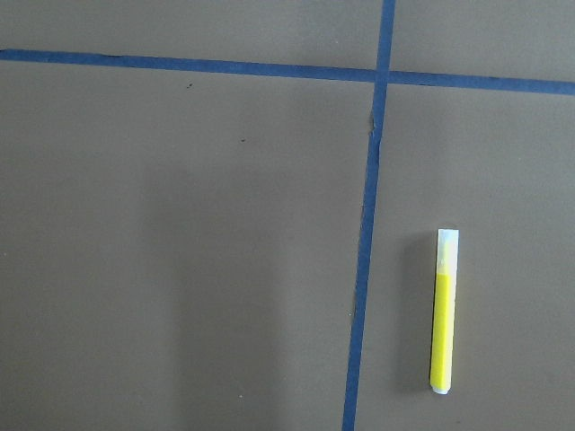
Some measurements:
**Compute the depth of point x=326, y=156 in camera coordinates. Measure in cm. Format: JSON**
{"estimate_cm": 34.5}

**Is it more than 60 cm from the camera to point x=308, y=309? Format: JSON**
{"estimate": false}

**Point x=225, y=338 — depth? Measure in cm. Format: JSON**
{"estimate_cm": 35.5}

